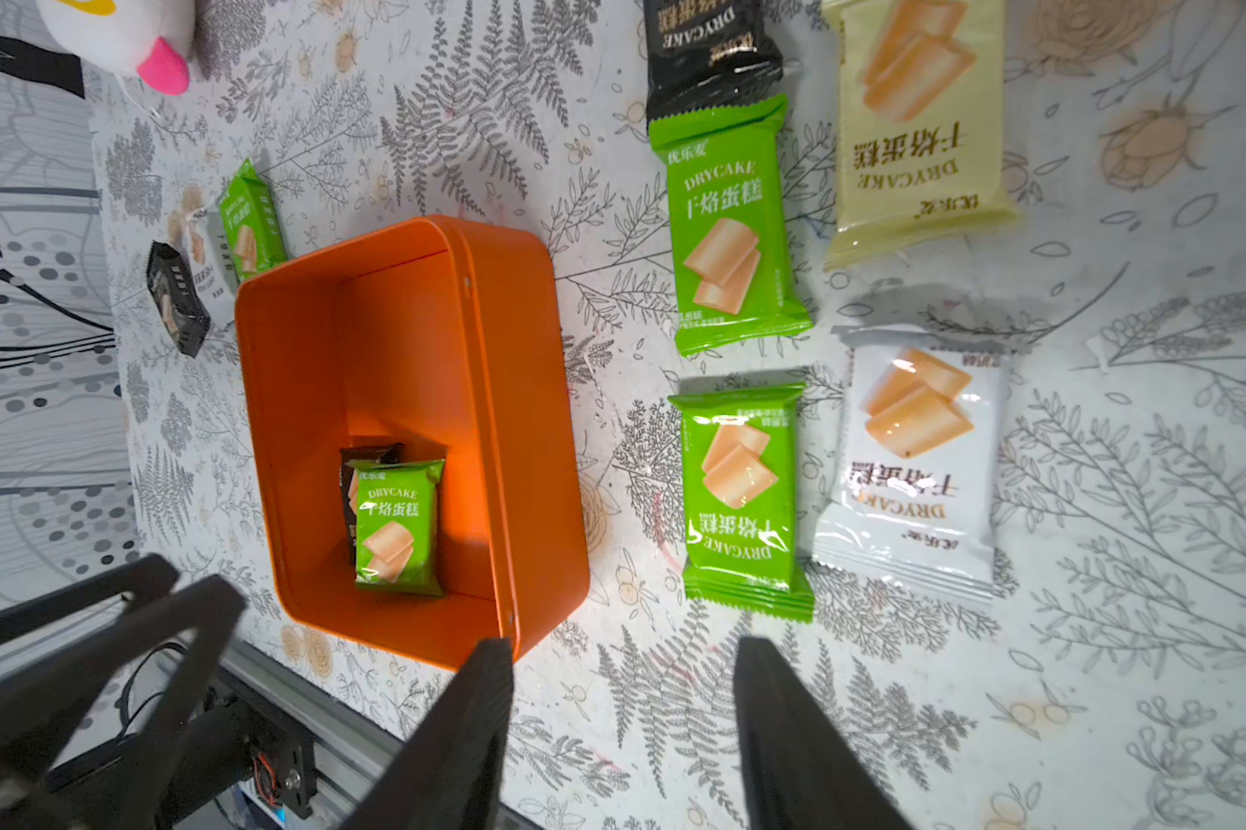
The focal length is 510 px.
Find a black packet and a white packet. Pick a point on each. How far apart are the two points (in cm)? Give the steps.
Black packet: at (713, 49), depth ≈ 17.9 cm
White packet: at (904, 525), depth ≈ 16.8 cm
Gap in the image plane ≈ 16.5 cm
Depth gap = 17.9 - 16.8 = 1.1 cm
Total distance = √(gap in the image plane² + depth gap²) = √(16.5² + 1.1²) = 16.5 cm
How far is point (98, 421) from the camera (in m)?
0.591
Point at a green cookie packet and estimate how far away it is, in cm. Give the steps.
Location: (738, 427)
Edges: (736, 391), (746, 608)
Size in the image = √((746 - 736)² + (608 - 391)²) = 217 px
True size ≈ 7.9 cm
Distance from the camera = focal length · true size / size in the image = 510 · 7.9 / 217 = 18.6 cm
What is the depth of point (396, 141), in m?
0.290
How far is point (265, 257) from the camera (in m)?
0.351
